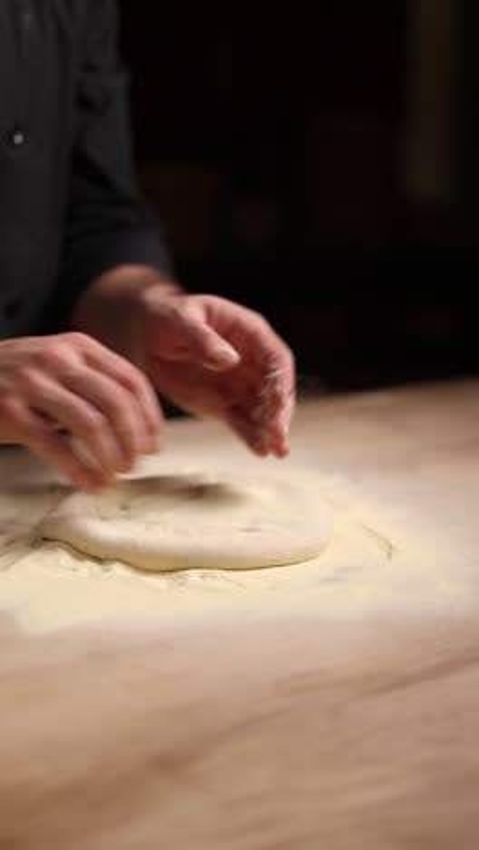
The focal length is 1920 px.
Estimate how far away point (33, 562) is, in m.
1.442
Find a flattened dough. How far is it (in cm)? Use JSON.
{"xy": [196, 522], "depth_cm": 149.2}
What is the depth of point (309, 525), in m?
1.483
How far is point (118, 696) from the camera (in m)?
1.262
